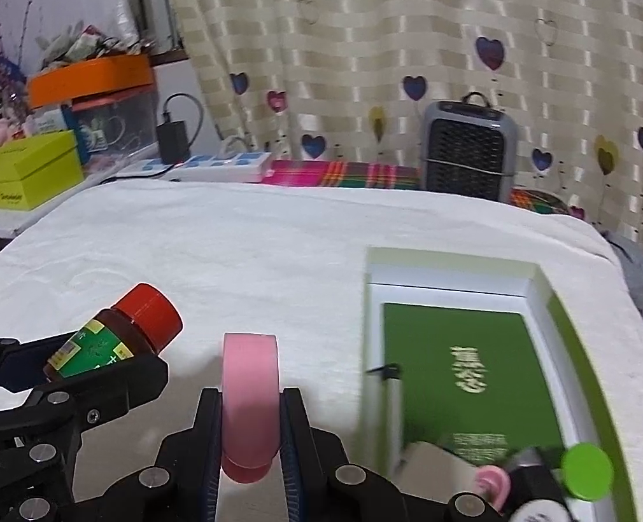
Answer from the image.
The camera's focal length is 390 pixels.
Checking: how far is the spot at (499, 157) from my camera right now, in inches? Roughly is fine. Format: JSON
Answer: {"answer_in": 16}
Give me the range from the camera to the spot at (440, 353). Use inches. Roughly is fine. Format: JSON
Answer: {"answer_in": 10}
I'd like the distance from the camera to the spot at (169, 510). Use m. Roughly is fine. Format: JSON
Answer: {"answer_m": 0.06}
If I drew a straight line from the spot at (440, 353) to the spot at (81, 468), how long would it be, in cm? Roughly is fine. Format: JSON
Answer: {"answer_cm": 23}
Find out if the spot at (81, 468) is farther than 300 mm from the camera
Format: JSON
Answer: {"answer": false}
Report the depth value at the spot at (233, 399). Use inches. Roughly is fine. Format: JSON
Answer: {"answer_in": 4}
